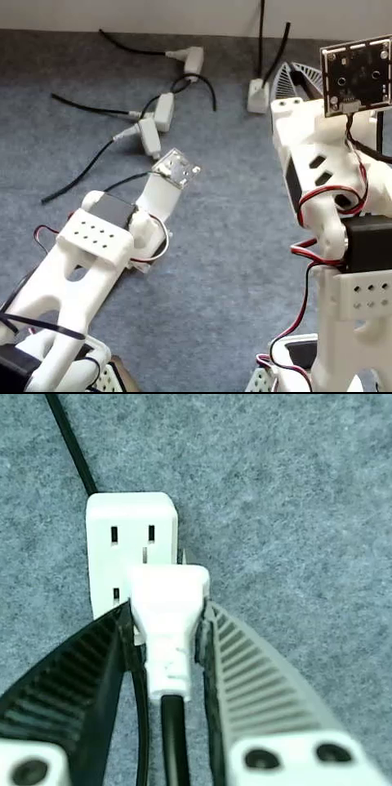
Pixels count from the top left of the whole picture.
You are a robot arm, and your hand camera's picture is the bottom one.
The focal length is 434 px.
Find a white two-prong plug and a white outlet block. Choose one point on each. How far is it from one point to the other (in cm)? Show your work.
White two-prong plug: pixel (169, 612), depth ~ 12.3 cm
White outlet block: pixel (129, 536), depth ~ 14.3 cm
Offset in the image plane ~ 2.6 cm
Depth offset = 14.3 - 12.3 = 2.0 cm
Straight-line distance = sqrt(offset in the image plane**2 + depth offset**2) = sqrt(2.6**2 + 2.0**2) = 3.3 cm
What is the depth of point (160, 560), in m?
0.147
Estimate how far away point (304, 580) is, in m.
0.164
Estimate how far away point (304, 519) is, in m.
0.158
